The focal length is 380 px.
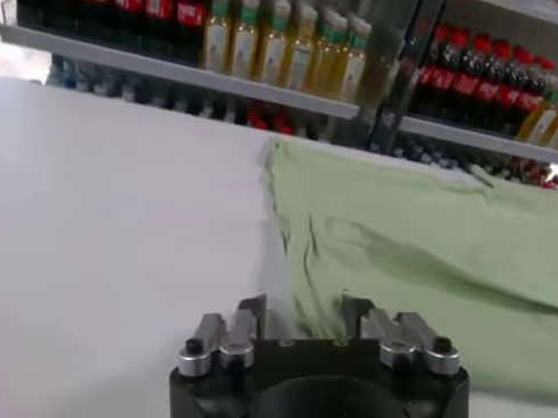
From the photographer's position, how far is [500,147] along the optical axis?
112.0cm

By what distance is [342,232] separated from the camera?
0.321 meters

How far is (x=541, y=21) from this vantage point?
1.258m

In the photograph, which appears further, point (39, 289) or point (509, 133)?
point (509, 133)

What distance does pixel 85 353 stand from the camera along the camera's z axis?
188mm

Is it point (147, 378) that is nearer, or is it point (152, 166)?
point (147, 378)

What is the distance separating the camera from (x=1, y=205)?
263mm

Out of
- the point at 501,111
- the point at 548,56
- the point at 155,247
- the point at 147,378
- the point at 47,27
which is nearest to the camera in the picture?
the point at 147,378

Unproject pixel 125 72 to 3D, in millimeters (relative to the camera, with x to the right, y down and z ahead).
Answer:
(-443, -395, 1090)

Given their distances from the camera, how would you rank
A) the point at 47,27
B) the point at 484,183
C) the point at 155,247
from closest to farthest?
the point at 155,247 → the point at 484,183 → the point at 47,27

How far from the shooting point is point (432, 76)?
1012 mm

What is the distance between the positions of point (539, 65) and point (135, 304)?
126.7 cm

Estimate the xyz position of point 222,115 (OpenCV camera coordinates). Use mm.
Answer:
(-170, -280, 1131)

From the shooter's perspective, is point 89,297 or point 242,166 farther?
point 242,166

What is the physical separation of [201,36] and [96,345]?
88.7 cm

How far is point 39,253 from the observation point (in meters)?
0.236

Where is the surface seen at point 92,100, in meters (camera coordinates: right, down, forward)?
(-0.222, -0.129, 0.450)

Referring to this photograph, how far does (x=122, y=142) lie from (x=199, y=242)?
0.166 metres

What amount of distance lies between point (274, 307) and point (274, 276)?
24mm

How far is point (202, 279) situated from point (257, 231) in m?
0.075

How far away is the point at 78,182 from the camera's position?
308 millimetres

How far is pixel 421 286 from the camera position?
0.290m

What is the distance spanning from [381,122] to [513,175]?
2.207 ft
